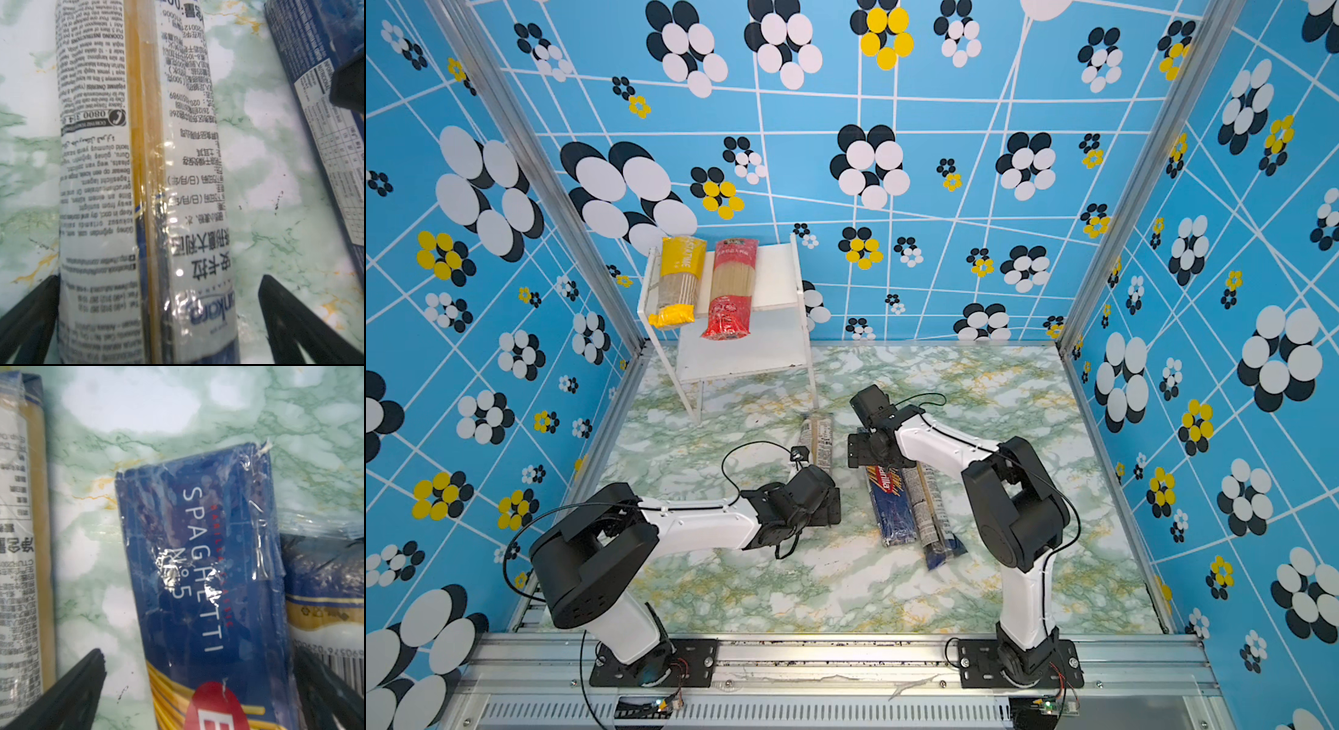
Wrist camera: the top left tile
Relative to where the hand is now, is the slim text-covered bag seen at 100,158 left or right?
left
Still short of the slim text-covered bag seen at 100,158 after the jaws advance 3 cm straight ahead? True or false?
False.
